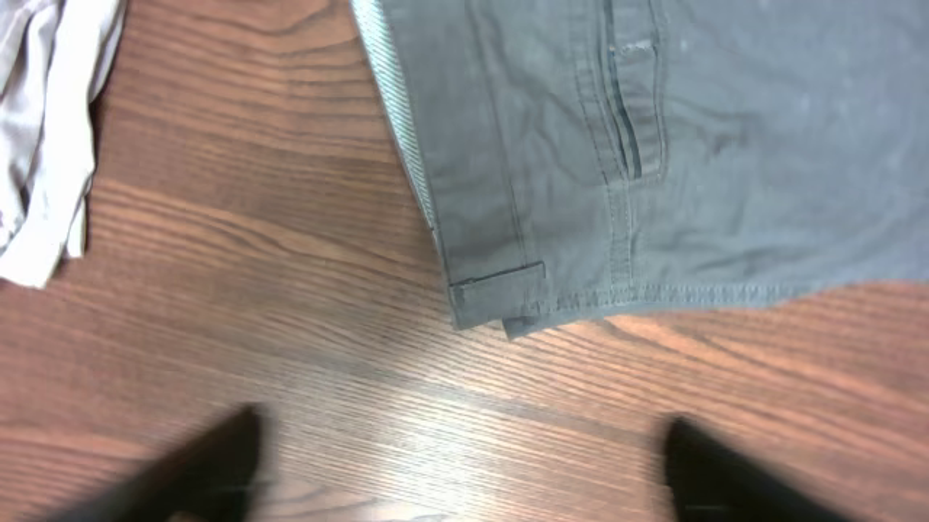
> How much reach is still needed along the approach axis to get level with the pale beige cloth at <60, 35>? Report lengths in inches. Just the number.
7.0
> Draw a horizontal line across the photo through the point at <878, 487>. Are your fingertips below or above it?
above
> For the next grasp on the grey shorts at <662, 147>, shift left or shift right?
right
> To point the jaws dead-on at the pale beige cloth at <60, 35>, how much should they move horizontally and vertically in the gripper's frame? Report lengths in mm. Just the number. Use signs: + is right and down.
(-194, -72)
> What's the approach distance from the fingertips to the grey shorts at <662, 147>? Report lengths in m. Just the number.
0.187
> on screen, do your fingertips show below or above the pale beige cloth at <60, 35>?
below
